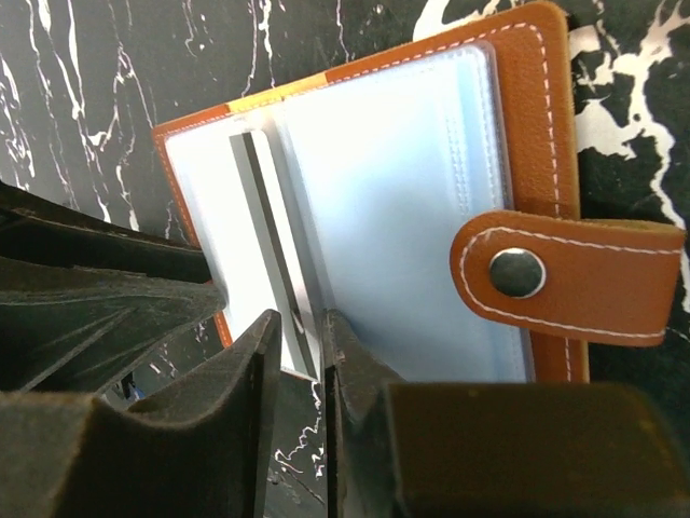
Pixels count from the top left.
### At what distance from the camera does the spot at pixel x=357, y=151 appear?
about 11.8 cm

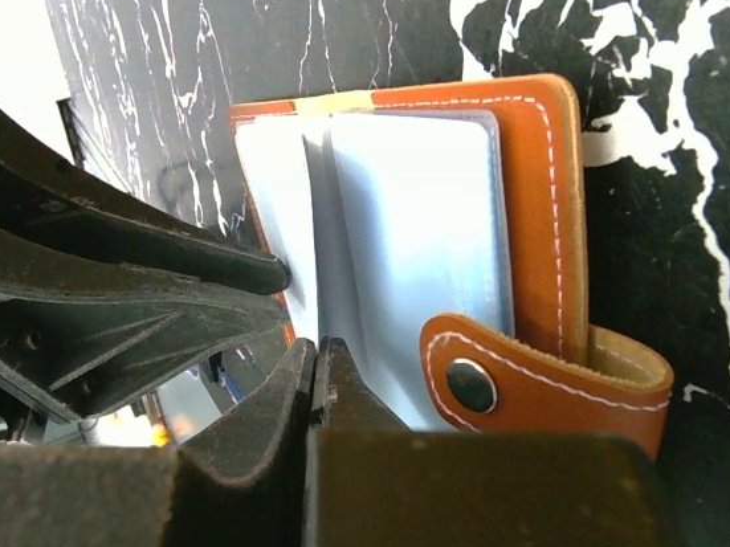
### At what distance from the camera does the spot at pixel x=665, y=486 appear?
about 10.7 cm

